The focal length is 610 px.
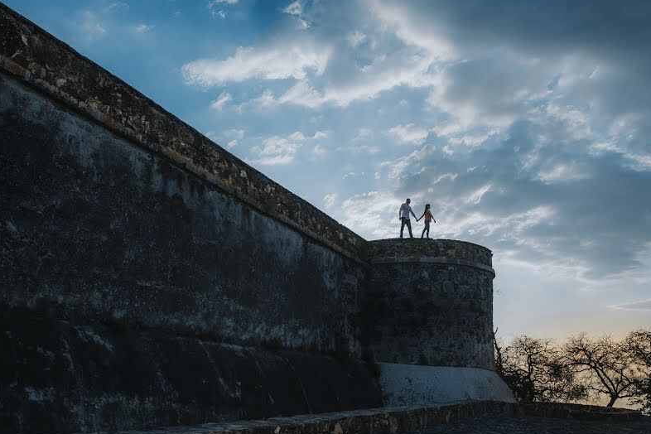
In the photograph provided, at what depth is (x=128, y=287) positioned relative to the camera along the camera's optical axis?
6.30 meters

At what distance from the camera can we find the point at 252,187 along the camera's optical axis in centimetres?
867

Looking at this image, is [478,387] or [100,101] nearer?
[100,101]

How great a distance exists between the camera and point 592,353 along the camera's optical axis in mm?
22867

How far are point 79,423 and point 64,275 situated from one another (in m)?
1.35

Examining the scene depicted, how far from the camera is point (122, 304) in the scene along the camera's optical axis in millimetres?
6199

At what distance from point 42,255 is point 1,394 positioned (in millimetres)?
1354

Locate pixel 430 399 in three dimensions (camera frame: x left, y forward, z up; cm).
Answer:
(-202, 1185, -352)

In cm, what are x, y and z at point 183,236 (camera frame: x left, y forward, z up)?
(167, 717, -23)

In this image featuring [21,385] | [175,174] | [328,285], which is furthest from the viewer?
[328,285]

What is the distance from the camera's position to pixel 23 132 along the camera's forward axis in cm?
530

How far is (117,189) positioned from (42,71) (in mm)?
1361

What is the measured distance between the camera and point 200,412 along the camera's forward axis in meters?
6.46

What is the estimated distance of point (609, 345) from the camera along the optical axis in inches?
901

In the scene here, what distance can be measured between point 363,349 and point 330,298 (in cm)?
179

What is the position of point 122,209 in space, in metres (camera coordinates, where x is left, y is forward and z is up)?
(2.12, 6.34, 0.07)

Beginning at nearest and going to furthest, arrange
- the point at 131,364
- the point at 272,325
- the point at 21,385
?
the point at 21,385 → the point at 131,364 → the point at 272,325

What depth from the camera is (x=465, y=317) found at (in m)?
12.6

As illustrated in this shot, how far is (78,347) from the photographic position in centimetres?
533

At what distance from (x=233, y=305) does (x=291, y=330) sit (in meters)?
1.75

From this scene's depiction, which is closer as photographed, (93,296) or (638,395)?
(93,296)

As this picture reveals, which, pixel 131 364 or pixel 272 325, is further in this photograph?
pixel 272 325

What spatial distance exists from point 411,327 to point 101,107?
8.15m
